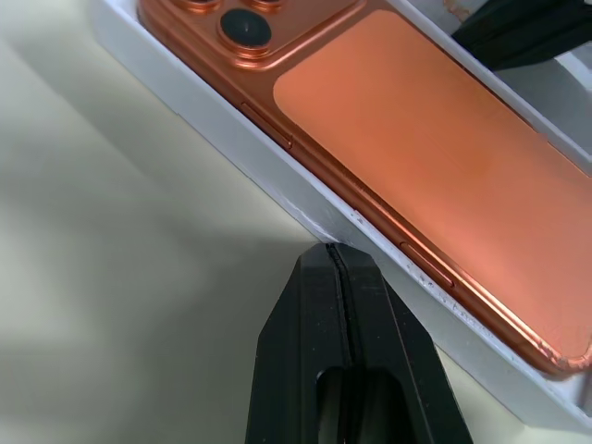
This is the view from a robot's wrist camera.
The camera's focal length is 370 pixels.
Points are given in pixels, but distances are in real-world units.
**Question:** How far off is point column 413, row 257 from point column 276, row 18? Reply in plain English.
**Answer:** Around 2.9 in, point to point.

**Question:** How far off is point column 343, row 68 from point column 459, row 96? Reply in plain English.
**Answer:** Roughly 1.5 in in a straight line.

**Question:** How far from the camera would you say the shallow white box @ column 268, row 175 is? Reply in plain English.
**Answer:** 3.8 in, roughly.

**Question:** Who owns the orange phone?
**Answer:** Can't tell from the photo.

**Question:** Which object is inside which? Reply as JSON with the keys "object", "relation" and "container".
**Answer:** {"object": "orange phone", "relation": "in", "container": "white box"}

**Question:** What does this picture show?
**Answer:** A copper-orange phone lies back-up in an open white box on a pale surface, with black gripper fingers at the box's side and at the upper right.

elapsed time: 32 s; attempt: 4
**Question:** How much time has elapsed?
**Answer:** 32 s

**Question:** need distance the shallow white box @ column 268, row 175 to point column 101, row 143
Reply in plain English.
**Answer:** My estimate is 1.8 in.

